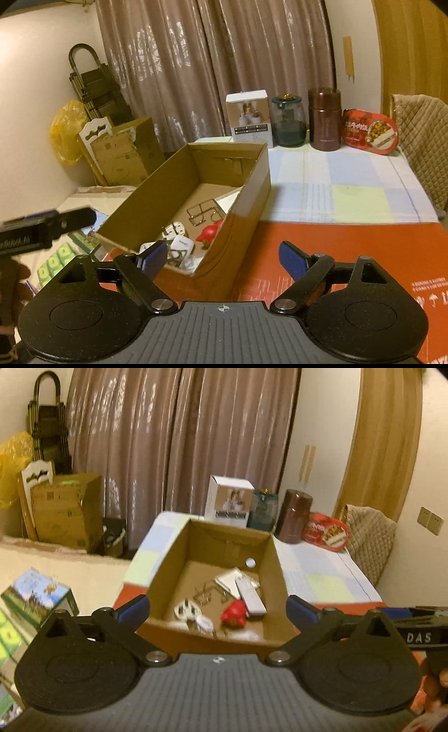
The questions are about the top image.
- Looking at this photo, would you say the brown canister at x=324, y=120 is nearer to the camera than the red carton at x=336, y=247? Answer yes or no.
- No
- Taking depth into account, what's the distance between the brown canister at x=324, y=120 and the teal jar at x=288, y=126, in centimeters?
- 12.3 cm
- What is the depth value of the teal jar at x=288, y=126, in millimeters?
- 630 mm
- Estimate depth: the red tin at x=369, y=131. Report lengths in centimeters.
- 53.2 cm
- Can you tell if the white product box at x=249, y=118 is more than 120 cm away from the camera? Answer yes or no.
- No
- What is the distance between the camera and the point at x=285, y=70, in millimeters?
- 1259 mm
